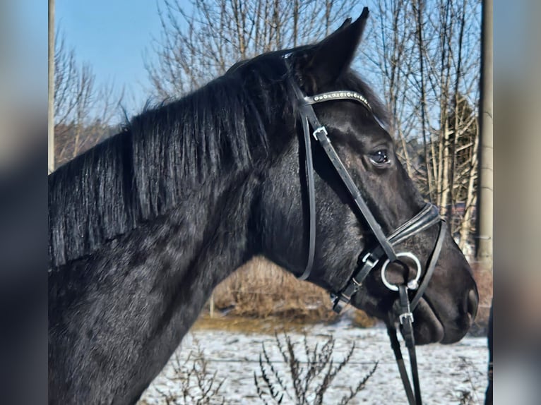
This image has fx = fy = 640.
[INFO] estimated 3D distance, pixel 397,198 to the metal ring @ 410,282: 15 cm
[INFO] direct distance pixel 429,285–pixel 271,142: 38 cm
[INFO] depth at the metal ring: 112 cm
